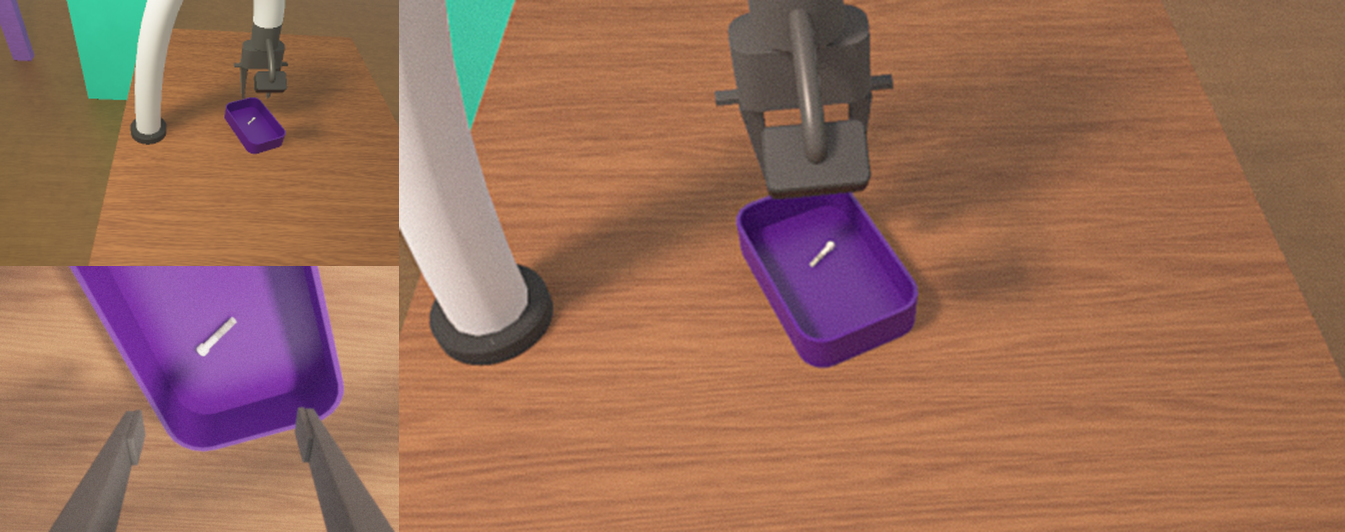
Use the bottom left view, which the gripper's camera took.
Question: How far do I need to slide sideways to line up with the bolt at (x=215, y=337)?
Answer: About 0.1 inches to the left, I think.

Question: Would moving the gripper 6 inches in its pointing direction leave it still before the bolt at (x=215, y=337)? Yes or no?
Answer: No

